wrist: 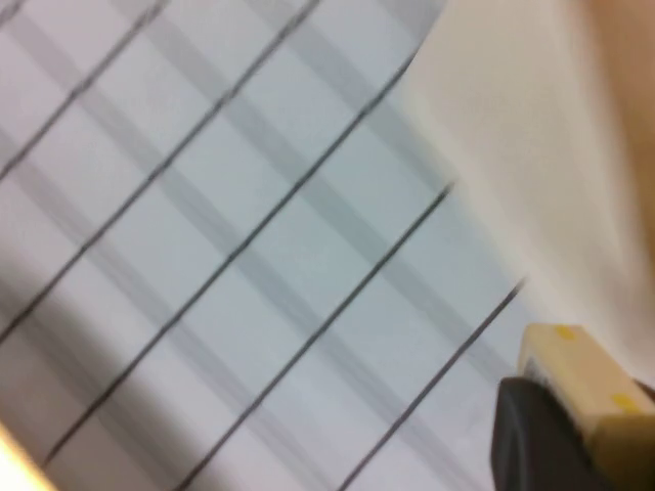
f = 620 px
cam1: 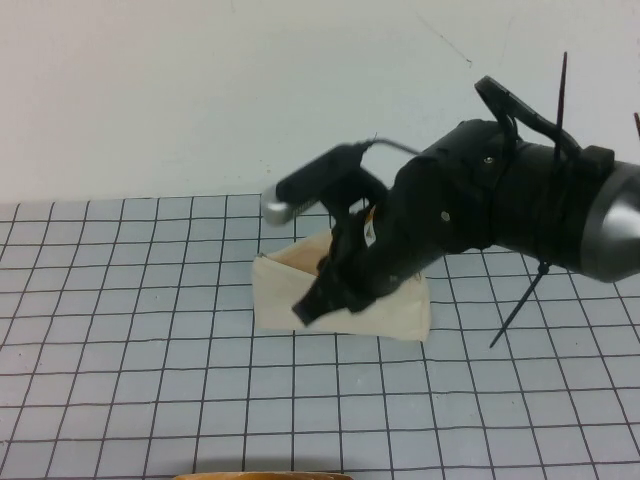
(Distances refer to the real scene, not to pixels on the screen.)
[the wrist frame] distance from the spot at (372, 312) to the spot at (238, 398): 0.072 m
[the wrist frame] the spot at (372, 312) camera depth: 0.284 m
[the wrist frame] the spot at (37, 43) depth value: 0.329 m
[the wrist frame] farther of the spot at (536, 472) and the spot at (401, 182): the spot at (401, 182)
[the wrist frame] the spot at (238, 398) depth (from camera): 0.283 m
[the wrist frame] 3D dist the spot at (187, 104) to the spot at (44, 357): 0.145 m
